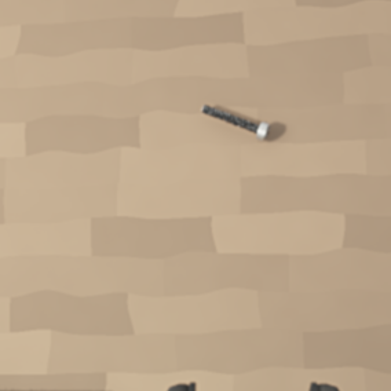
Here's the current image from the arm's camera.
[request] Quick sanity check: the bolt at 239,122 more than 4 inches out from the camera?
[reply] Yep
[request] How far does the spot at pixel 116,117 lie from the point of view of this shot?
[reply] 26.9 centimetres
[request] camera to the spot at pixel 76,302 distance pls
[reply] 24.5 centimetres
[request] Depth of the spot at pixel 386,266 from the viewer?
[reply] 23.0 centimetres
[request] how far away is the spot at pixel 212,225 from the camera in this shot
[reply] 24.6 centimetres
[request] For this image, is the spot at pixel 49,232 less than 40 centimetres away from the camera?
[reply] Yep
